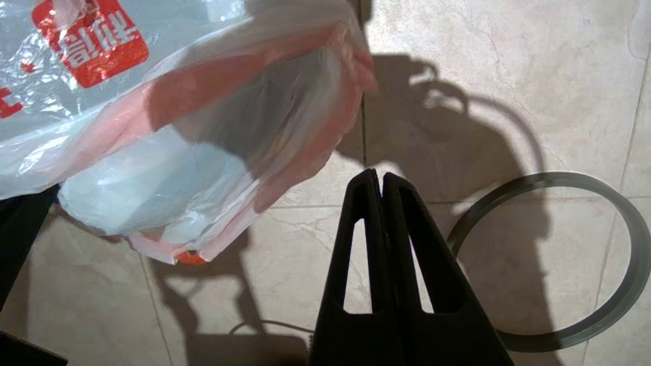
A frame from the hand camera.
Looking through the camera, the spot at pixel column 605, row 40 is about 16in away.
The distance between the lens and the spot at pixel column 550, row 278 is 20in.
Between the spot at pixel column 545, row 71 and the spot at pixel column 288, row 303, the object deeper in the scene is the spot at pixel column 288, row 303.
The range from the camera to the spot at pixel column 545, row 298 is 21in.
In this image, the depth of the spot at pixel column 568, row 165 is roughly 18in.
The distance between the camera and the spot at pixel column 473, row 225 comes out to 20in.
